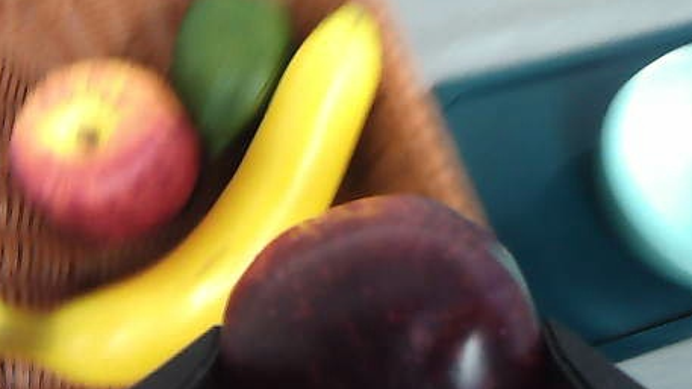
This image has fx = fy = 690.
closer to camera (the yellow banana at pixel (217, 239) vs the dark purple plum at pixel (383, 367)): the dark purple plum
the red apple at pixel (105, 149) measured width: 6.7 centimeters
point-to-point distance the red apple at pixel (105, 149)–the green fruit at pixel (232, 58): 6.6 centimeters
camera range to the red apple at pixel (105, 149): 26.4 centimeters
